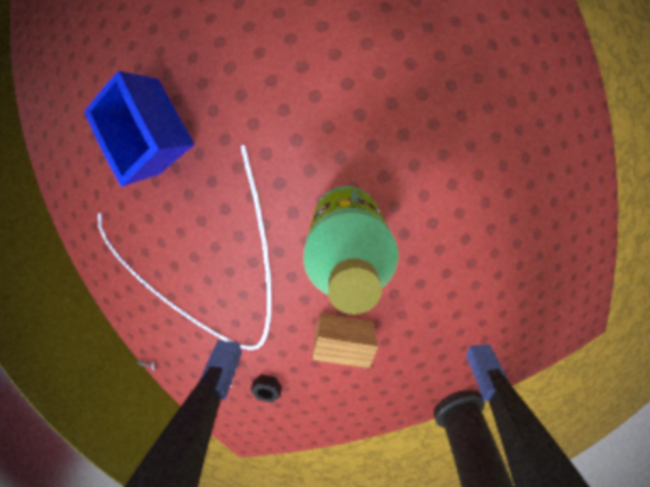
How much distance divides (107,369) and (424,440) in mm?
1925

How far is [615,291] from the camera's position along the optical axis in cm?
115.5

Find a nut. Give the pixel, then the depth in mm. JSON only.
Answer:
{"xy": [266, 383], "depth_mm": 369}

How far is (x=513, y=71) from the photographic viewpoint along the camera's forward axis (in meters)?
0.227

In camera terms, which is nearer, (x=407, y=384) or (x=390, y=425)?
(x=407, y=384)

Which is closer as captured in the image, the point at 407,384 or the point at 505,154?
the point at 505,154

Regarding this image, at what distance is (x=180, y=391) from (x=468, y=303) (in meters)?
0.471

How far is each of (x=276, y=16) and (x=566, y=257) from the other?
1.500ft

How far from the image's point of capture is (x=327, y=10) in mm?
220

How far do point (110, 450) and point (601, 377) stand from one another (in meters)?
3.069

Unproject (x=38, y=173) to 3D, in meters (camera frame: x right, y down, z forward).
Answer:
(-0.440, -0.104, 0.284)

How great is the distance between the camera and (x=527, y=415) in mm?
71

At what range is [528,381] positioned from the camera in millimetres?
1406

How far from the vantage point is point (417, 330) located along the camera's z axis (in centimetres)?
34.6

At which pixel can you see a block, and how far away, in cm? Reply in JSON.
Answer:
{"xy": [344, 340], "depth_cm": 29.9}

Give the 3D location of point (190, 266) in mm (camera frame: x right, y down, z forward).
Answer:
(-161, 27, 324)

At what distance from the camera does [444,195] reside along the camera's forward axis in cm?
28.3

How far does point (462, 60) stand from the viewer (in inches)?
9.04

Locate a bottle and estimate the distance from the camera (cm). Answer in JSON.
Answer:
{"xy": [352, 247], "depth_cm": 17.5}

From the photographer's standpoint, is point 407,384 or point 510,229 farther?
point 407,384

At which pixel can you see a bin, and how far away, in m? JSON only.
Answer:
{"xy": [126, 132], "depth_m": 0.239}
